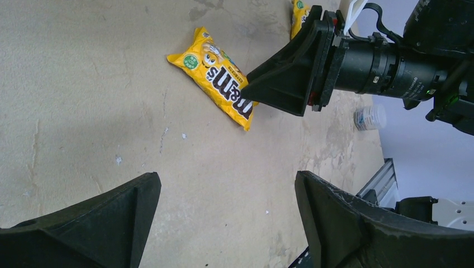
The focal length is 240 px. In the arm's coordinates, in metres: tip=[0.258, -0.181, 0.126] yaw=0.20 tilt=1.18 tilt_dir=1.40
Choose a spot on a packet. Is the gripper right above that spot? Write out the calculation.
Packet: at (204, 61)
Going straight down, the gripper lands at: (151, 179)
Gap right in the picture ≈ 0.037 m
Gap up in the picture ≈ 0.129 m
Picture right, in the arm's axes = (cos(yaw), sin(yaw)) = (cos(0.20), sin(0.20)) = (0.980, 0.199)
Picture up, in the arm's axes = (-sin(yaw), cos(yaw)) = (-0.199, 0.980)
Move = gap right × picture right + gap up × picture up = 0.037 × (0.980, 0.199) + 0.129 × (-0.199, 0.980) = (0.011, 0.134) m
Target = tip + move = (0.258, -0.181) + (0.011, 0.134) = (0.269, -0.047) m
Length of the move = √(0.011² + 0.134²) = 0.134 m
Lined up (within 0.02 m)? 0.134 ≥ 0.02, so no
